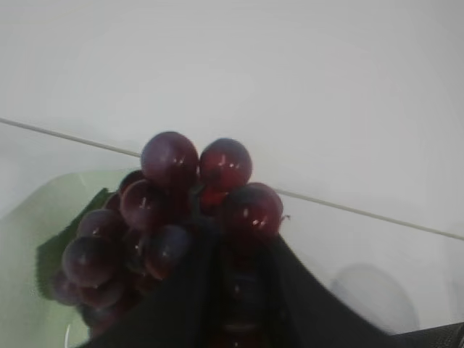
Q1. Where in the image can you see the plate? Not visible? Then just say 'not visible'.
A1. (36, 225)

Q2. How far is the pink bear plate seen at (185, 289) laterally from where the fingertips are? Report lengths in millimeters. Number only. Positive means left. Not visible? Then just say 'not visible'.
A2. not visible

